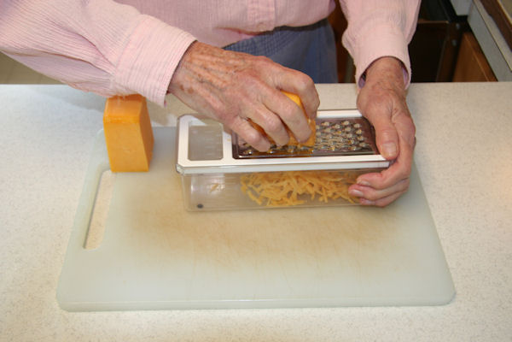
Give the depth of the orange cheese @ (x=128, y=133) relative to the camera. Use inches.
34.8 in.
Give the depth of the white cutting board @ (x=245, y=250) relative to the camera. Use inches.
33.4 in.
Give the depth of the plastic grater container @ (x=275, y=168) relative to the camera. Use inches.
32.9 in.
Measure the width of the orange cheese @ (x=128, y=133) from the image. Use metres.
0.055 m.
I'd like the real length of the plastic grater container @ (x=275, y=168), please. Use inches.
9.2 in.
